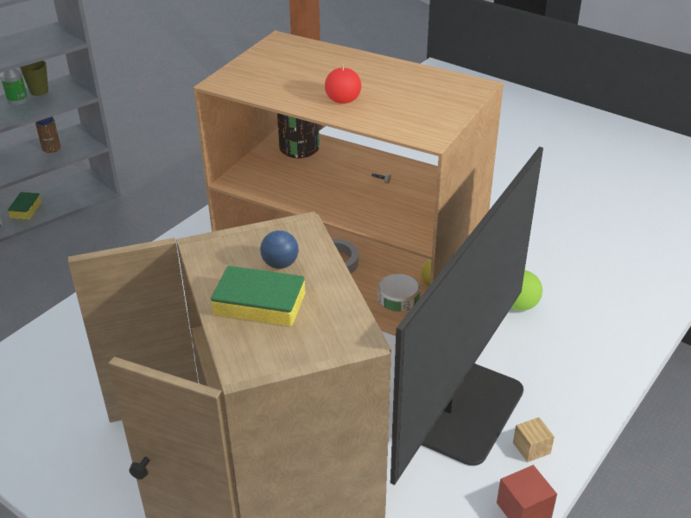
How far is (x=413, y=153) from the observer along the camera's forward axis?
88.63 inches

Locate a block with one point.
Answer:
[533,439]

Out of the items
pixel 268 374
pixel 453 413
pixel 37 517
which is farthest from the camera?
pixel 453 413

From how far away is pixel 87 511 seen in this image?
1408mm

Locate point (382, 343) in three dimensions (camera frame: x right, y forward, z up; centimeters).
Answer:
(4.9, 118.3, -11.3)

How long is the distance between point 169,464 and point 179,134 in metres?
2.560

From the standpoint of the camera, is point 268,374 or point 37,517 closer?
point 268,374

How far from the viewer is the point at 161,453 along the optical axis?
1.237m

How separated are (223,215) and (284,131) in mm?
215

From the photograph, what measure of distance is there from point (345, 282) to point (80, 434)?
1.935ft

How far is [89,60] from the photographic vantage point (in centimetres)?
294.0

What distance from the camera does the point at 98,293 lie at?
1376 millimetres

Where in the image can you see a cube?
(526,495)

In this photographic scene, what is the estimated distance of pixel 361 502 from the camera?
52.90 inches

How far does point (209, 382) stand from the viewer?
136.7cm

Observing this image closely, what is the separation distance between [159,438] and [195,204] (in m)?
2.094

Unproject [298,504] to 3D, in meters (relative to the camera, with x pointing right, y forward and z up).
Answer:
(-0.069, 1.296, -0.361)

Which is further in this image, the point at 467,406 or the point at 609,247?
the point at 609,247

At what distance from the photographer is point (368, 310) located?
4.050 feet
